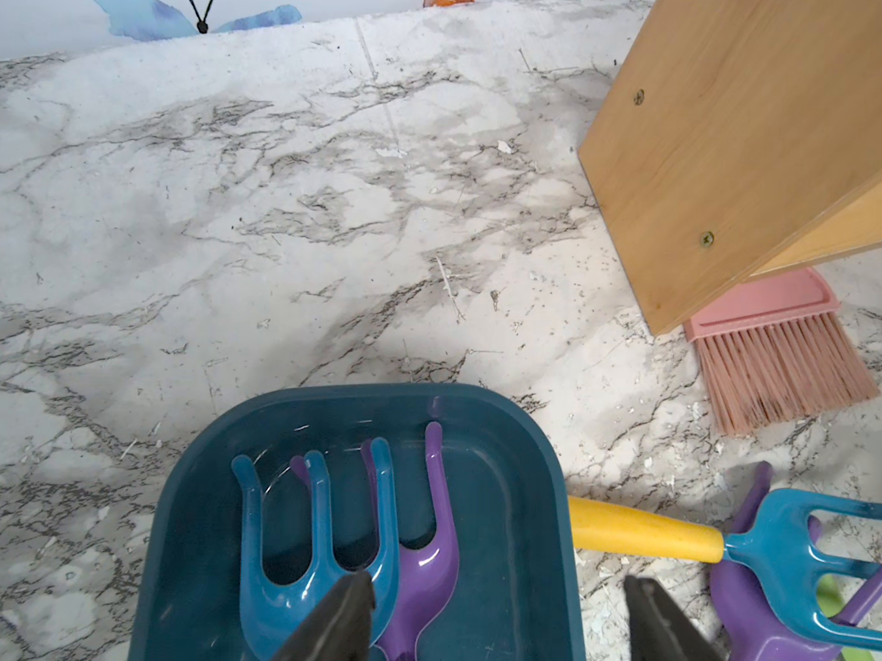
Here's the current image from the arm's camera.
For an observer opposite the camera and looking at it, does the blue fork @ 277,606 appear to the left of the purple fork @ 766,644?
[A] no
[B] yes
[A]
In the camera image, which way does the gripper travel when it goes straight from the blue fork @ 277,606 over to the purple fork @ 766,644: left or right?
[A] left
[B] right
[B]
